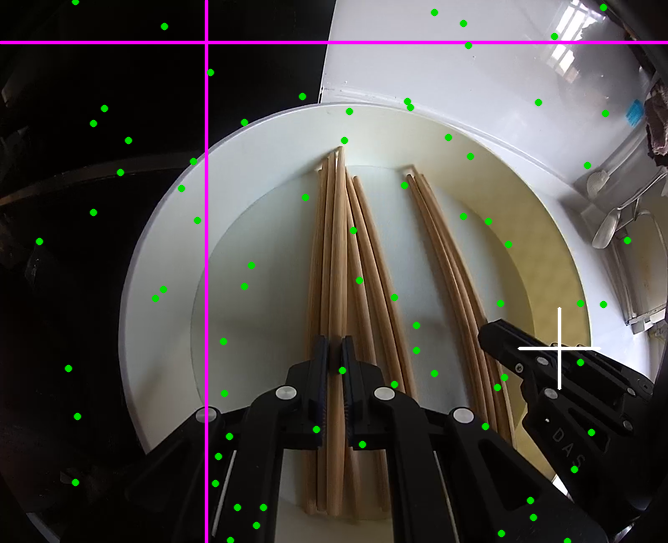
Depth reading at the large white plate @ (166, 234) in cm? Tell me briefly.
About 10.3 centimeters from the camera.
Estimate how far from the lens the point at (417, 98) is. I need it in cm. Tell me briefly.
The point at (417, 98) sits about 22.3 centimeters away.
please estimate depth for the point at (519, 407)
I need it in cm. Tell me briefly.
That's 14.3 centimeters.
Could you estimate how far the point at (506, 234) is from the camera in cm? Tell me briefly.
Around 19.0 centimeters.
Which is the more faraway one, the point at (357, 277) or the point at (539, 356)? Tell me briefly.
The point at (357, 277), I'd say.
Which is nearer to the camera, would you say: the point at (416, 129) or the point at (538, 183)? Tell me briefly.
Pretty sure it's the point at (416, 129).
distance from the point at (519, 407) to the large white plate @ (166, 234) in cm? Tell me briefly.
The distance is about 26.1 centimeters.
